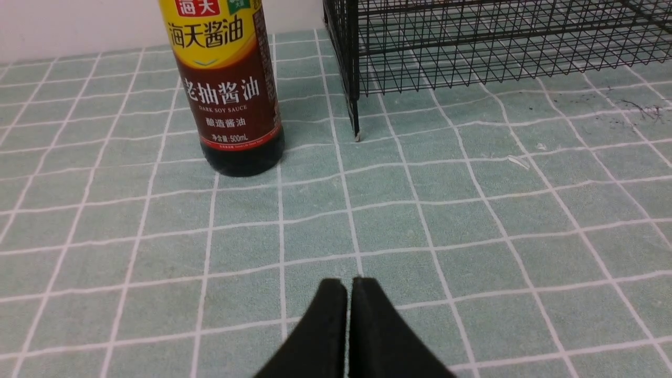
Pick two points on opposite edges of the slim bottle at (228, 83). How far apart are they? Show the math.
Physical size ≈ 5.8 cm
Endpoints: (185, 91), (273, 75)
Apparent size = √((273 - 185)² + (91 - 75)²) = 89 px
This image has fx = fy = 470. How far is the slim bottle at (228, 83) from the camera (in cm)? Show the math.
Distance from the camera = focal length · physical size / apparent size = 470 · 5.8 / 89 = 30.6 cm
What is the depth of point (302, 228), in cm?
30.6
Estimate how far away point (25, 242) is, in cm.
30.8
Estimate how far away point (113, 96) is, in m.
0.45
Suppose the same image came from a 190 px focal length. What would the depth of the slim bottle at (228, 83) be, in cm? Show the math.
Distance from the camera = focal length · physical size / apparent size = 190 · 5.8 / 89 = 12.4 cm
